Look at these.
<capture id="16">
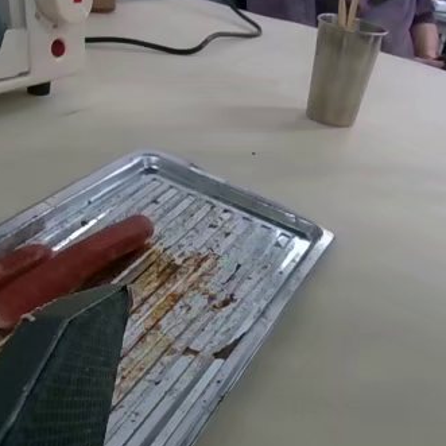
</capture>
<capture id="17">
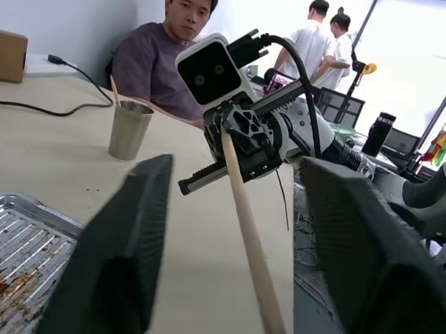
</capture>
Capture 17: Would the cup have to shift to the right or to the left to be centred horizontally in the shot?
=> right
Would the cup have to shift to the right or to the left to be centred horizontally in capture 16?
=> left
